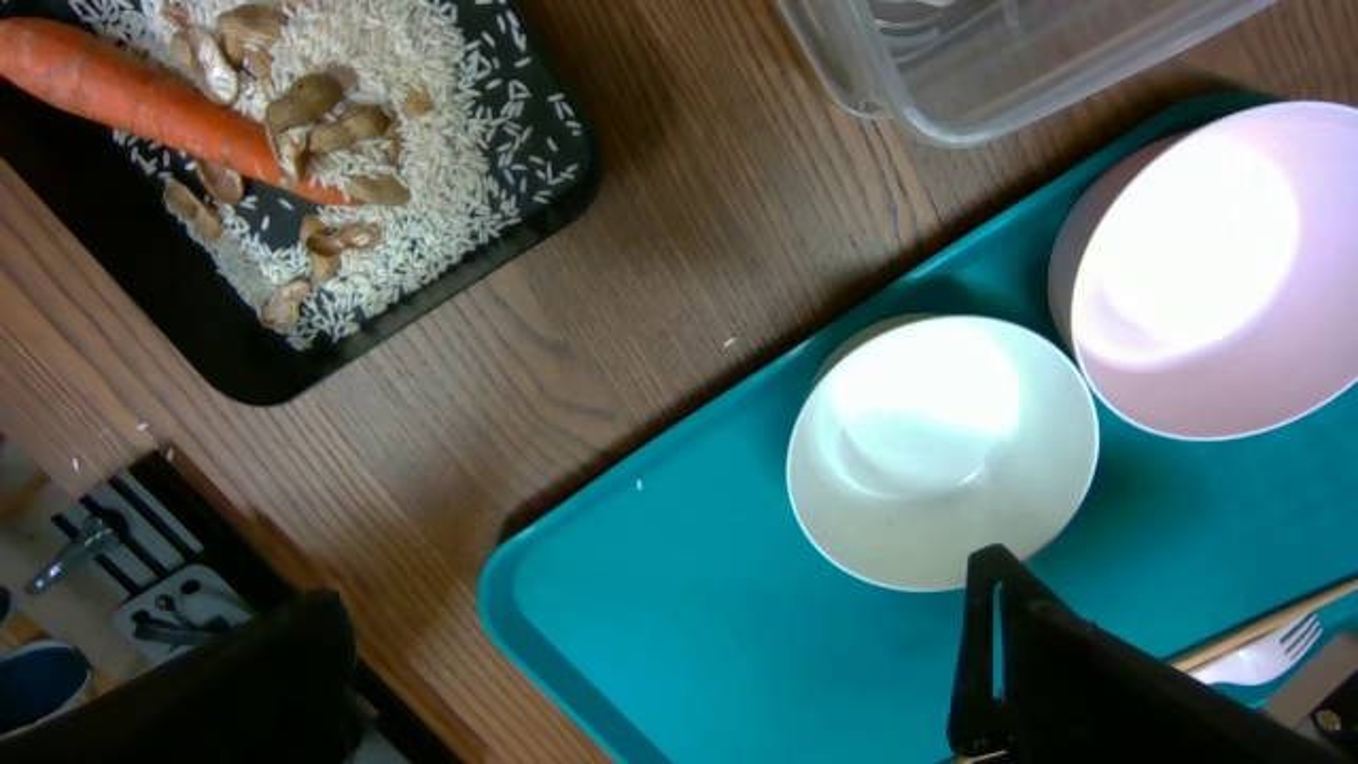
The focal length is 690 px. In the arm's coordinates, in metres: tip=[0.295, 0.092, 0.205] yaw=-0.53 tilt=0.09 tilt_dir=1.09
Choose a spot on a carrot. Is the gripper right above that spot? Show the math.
Carrot: pixel (73, 71)
Going straight down, the gripper lands at: (683, 283)
Gap right in the image ≈ -0.219 m
Gap up in the image ≈ 0.081 m
Image right, in the arm's axes = (cos(yaw), sin(yaw)) = (cos(-0.53), sin(-0.53)) = (0.863, -0.506)
Image up, in the arm's axes = (-sin(yaw), cos(yaw)) = (0.506, 0.863)
Move = gap right · image right + gap up · image up = -0.219 · (0.863, -0.506) + 0.081 · (0.506, 0.863) = (-0.148, 0.181) m
New position = tip + move = (0.295, 0.092) + (-0.148, 0.181) = (0.147, 0.273) m
Length of the move = √((-0.148)² + 0.181²) = 0.234 m
Lined up (within 0.02 m)? 0.234 ≥ 0.02, so no
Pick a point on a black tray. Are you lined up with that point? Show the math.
Black tray: pixel (58, 149)
Going straight down, the gripper lands at: (683, 283)
Gap right in the image ≈ -0.251 m
Gap up in the image ≈ 0.054 m
Image right, in the arm's axes = (cos(yaw), sin(yaw)) = (cos(-0.53), sin(-0.53)) = (0.863, -0.506)
Image up, in the arm's axes = (-sin(yaw), cos(yaw)) = (0.506, 0.863)
Move = gap right · image right + gap up · image up = -0.251 · (0.863, -0.506) + 0.054 · (0.506, 0.863) = (-0.189, 0.174) m
New position = tip + move = (0.295, 0.092) + (-0.189, 0.174) = (0.106, 0.266) m
Length of the move = √((-0.189)² + 0.174²) = 0.257 m
Lined up (within 0.02 m)? 0.257 ≥ 0.02, so no
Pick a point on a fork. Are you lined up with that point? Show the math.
Fork: pixel (1261, 658)
Going straight down, the gripper lands at: (683, 283)
Gap right in the image ≈ 0.298 m
Gap up in the image ≈ -0.190 m
Image right, in the arm's axes = (cos(yaw), sin(yaw)) = (cos(-0.53), sin(-0.53)) = (0.863, -0.506)
Image up, in the arm's axes = (-sin(yaw), cos(yaw)) = (0.506, 0.863)
Move = gap right · image right + gap up · image up = 0.298 · (0.863, -0.506) + (-0.190) · (0.506, 0.863) = (0.161, -0.315) m
New position = tip + move = (0.295, 0.092) + (0.161, -0.315) = (0.456, -0.223) m
Length of the move = √(0.161² + (-0.315)²) = 0.354 m
Lined up (within 0.02 m)? 0.354 ≥ 0.02, so no
